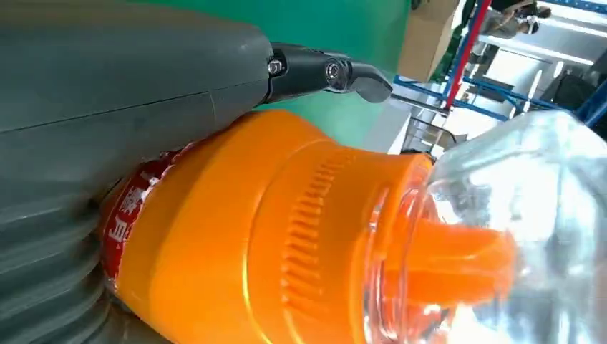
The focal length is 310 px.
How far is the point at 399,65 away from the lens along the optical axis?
0.988 m
